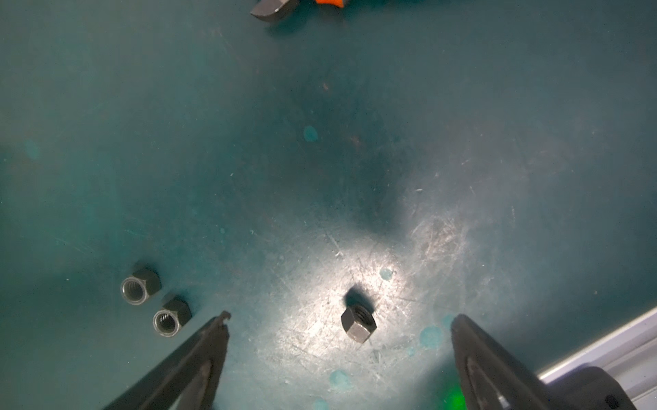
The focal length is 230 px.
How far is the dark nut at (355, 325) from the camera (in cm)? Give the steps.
Real span ~ 2.1 cm
Endpoints: (348, 335), (367, 311)
Apparent span = sqrt((367 - 348)**2 + (335 - 311)**2) = 31 px
Depth = focal length * real span / apparent span = 230 * 2.1 / 31 = 15.6 cm
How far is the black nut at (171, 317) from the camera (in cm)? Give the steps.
Real span ~ 1.9 cm
Endpoints: (162, 308), (181, 327)
Apparent span = sqrt((181 - 162)**2 + (327 - 308)**2) = 27 px
Depth = focal length * real span / apparent span = 230 * 1.9 / 27 = 16.2 cm
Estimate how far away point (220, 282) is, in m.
0.173
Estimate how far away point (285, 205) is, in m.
0.160
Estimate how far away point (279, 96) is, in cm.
15.0
